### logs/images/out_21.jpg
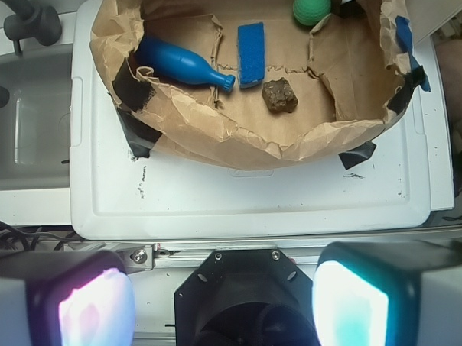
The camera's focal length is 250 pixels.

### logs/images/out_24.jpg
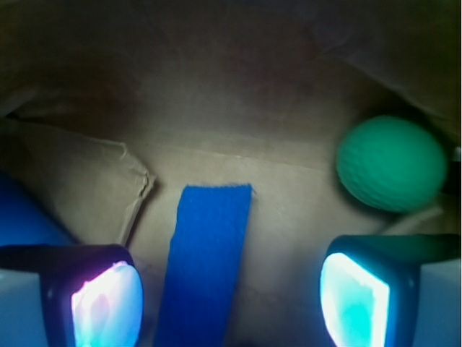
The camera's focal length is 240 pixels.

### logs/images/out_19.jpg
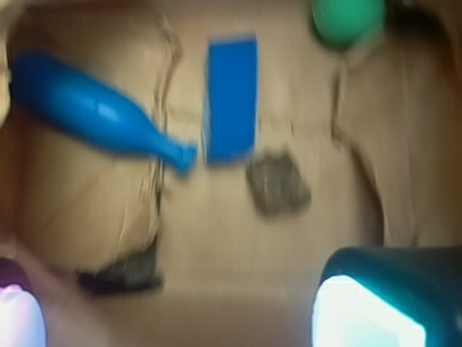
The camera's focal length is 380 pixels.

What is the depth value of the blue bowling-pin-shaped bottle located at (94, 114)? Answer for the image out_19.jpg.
About 19.0 centimetres
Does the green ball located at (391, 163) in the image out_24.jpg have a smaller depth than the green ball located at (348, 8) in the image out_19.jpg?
Yes
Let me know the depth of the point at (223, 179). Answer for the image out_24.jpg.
About 11.6 centimetres
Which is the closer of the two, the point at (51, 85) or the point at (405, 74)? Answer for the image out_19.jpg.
The point at (51, 85)
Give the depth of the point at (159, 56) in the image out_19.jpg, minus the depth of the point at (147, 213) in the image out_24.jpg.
10.7 centimetres
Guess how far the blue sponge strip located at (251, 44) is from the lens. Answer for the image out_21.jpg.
About 26.8 centimetres
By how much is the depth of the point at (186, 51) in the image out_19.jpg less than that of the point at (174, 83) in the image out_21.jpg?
5.2 centimetres
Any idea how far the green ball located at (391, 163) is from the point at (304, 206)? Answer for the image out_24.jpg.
About 4.1 centimetres
